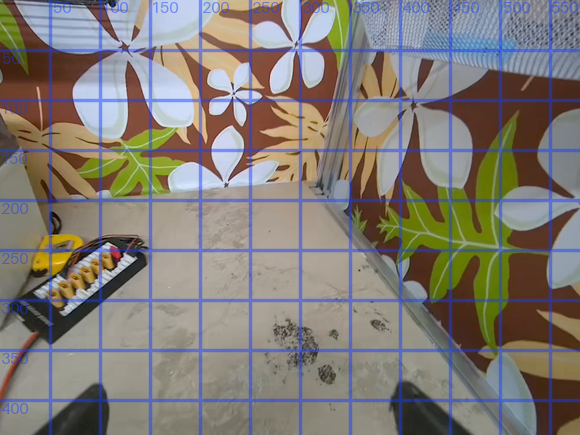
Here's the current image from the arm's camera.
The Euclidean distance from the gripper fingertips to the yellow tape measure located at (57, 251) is 0.374 m.
